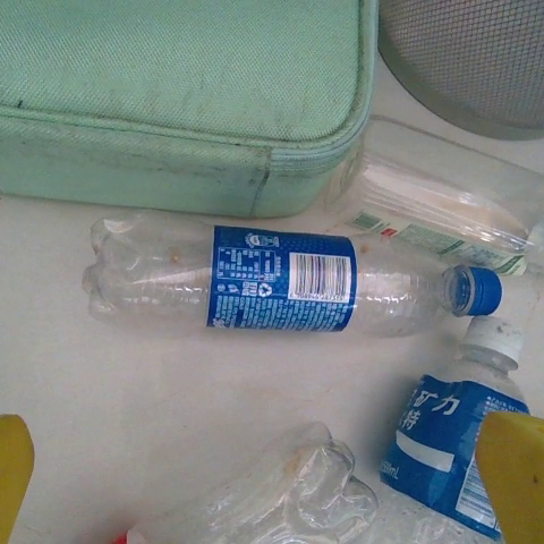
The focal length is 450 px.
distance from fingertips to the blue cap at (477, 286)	214 mm
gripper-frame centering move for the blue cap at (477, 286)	right 133 mm and down 48 mm
